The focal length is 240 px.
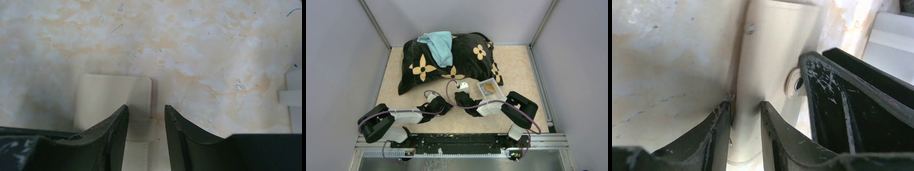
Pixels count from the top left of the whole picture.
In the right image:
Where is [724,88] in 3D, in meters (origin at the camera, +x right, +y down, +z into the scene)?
(-0.024, 0.002, 0.145)

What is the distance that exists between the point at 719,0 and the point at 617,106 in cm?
6.8

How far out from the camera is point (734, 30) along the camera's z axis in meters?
0.132

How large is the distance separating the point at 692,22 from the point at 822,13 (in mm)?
118

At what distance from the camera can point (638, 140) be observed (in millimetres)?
114

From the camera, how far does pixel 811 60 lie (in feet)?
0.542

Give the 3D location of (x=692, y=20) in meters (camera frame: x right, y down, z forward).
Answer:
(-0.034, -0.030, 0.110)

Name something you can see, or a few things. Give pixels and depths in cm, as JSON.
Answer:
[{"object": "card holder", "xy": [775, 37], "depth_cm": 14.8}]

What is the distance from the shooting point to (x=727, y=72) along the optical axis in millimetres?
141

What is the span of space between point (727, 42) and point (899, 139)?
0.345ft

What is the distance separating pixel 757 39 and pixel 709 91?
4.0 cm

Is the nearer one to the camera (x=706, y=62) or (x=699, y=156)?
(x=699, y=156)

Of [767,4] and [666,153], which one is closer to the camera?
[666,153]

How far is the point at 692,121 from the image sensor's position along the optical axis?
13.6 centimetres

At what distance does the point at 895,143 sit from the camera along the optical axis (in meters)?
0.134

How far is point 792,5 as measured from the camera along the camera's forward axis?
14.9 cm

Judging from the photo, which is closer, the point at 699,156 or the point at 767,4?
the point at 699,156

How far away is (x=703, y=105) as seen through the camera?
138mm
